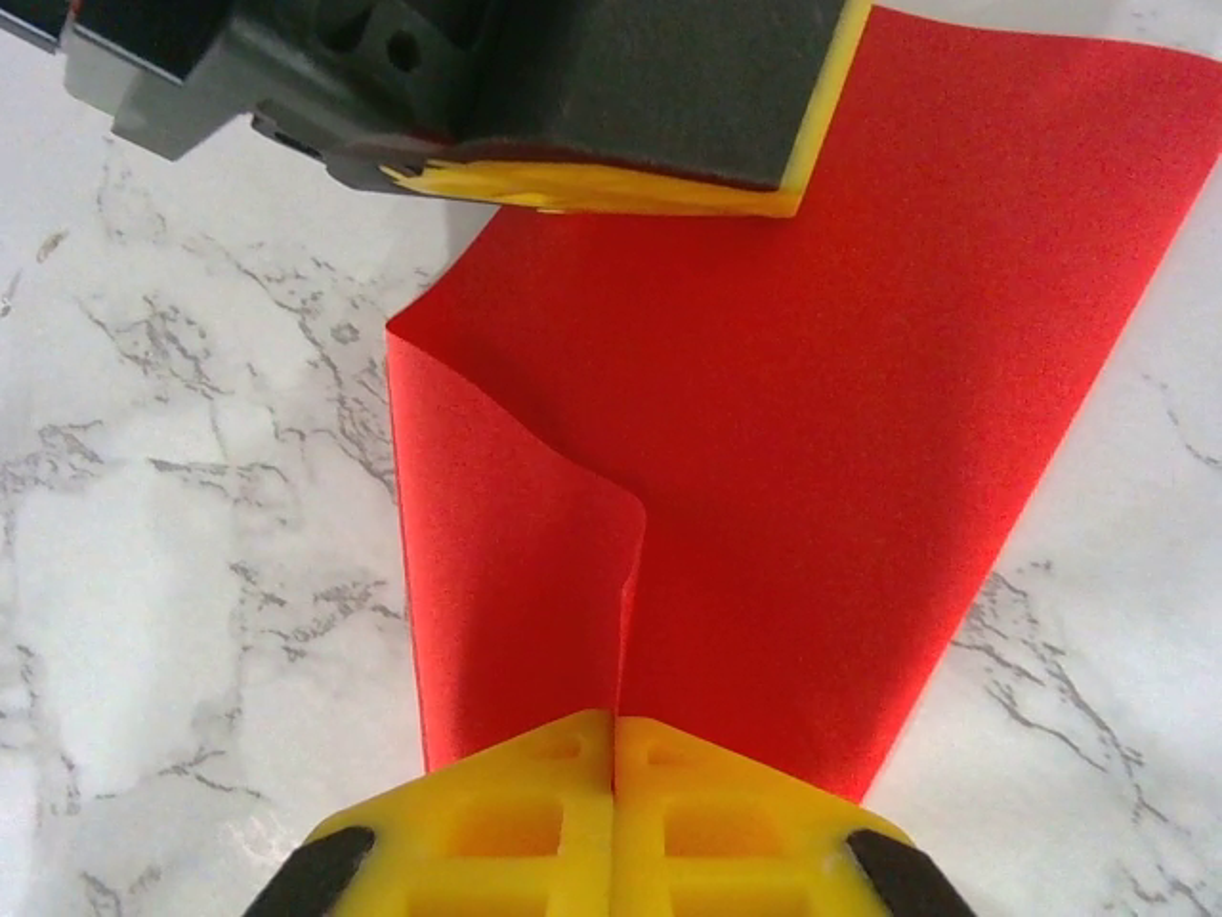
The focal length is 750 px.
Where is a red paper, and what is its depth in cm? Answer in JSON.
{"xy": [825, 402], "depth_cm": 10.1}
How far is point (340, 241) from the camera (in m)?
0.141
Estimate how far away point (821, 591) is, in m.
0.095
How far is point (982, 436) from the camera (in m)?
0.096
